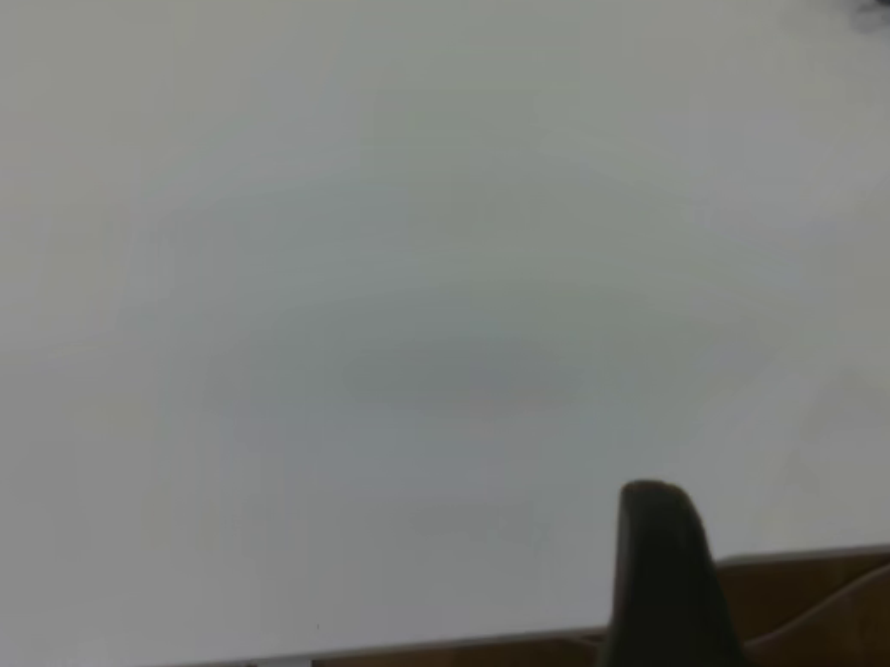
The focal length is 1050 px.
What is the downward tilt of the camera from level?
about 67 deg
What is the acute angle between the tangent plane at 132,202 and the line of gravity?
about 90 deg
